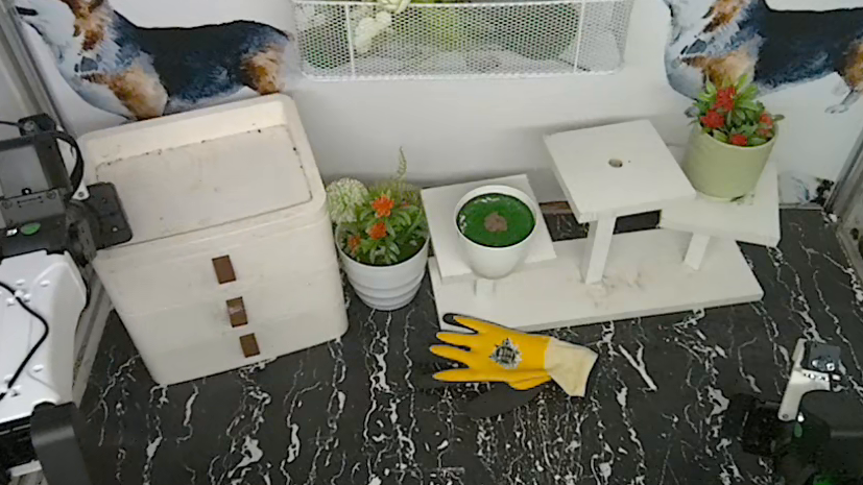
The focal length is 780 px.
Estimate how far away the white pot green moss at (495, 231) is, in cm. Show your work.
Opposite edges: (495, 183), (495, 279)
True size ≈ 11.6 cm
Size in the image = 279 - 183 = 96 px
Distance = focal length · true size / size in the image = 780 · 11.6 / 96 = 94.2 cm
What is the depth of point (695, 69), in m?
1.09
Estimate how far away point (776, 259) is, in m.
1.19
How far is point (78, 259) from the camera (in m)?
0.66
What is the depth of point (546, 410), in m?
1.02
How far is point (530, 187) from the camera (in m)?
1.04
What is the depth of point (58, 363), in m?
0.56
